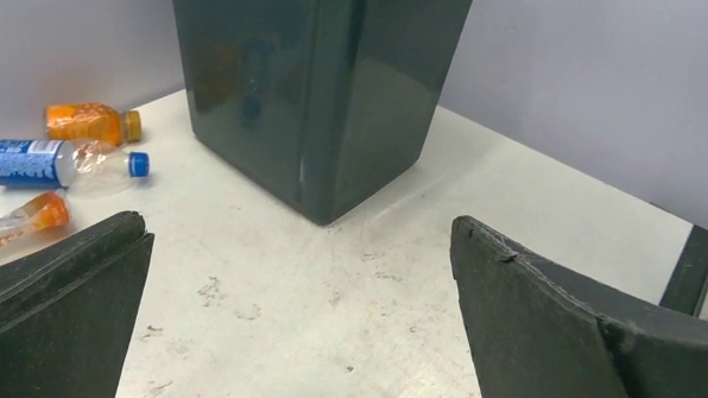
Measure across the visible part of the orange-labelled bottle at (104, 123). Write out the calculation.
True size ≈ 11.5 cm
Opposite edges: (46, 118), (140, 127)
Apparent size = √((140 - 46)² + (127 - 118)²) = 94 px
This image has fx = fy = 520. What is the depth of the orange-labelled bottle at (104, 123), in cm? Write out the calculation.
Distance = focal length · true size / apparent size = 520 · 11.5 / 94 = 63.6 cm
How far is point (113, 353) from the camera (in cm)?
12.4
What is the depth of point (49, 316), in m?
0.09
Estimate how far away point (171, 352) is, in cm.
46.4
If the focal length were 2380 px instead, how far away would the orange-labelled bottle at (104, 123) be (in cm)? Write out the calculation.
Distance = focal length · true size / apparent size = 2380 · 11.5 / 94 = 291.2 cm
